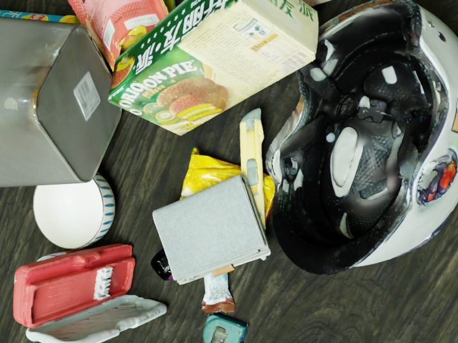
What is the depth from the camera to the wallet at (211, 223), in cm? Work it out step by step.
Opposite edges: (161, 245), (258, 213)
Real span across the view ≈ 12.5 cm
Apparent span = sqrt((258 - 161)^2 + (245 - 213)^2) = 102 px
Focal length ≈ 580 px
Depth = focal length * real span / apparent span = 580 * 12.5 / 102 = 71.1 cm
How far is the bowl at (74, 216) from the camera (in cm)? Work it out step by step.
Opposite edges: (32, 209), (115, 209)
Real span across the view ≈ 11.5 cm
Apparent span = 115 - 32 = 83 px
Depth = focal length * real span / apparent span = 580 * 11.5 / 83 = 80.4 cm
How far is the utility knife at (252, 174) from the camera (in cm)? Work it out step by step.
Opposite edges: (257, 107), (260, 223)
Real span across the view ≈ 14.0 cm
Apparent span = sqrt((260 - 257)^2 + (223 - 107)^2) = 116 px
Depth = focal length * real span / apparent span = 580 * 14.0 / 116 = 70.0 cm
